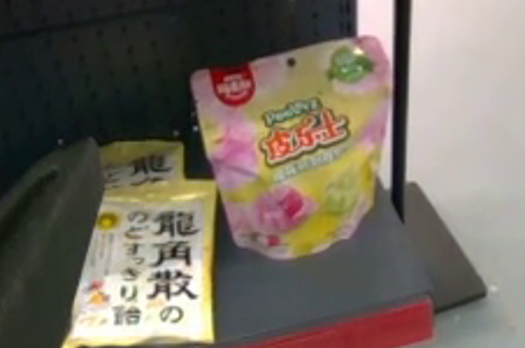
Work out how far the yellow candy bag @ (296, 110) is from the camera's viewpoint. Close to 66.2 cm.
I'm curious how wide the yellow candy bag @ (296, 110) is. Somewhere near 15.9 cm.
